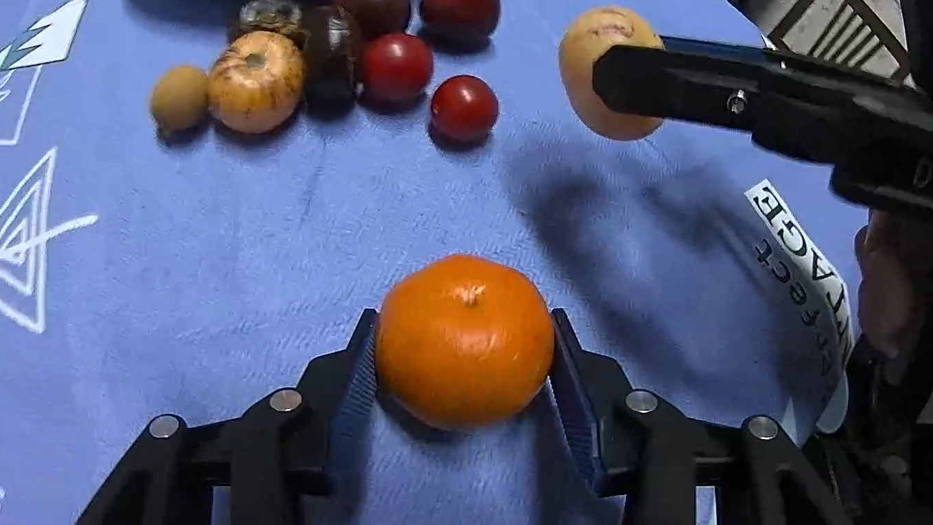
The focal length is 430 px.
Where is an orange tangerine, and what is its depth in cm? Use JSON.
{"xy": [463, 339], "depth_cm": 9.2}
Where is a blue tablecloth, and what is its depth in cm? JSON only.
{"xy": [185, 266], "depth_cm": 12.1}
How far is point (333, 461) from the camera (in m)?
0.065
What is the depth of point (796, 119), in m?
0.069
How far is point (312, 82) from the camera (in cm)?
14.9
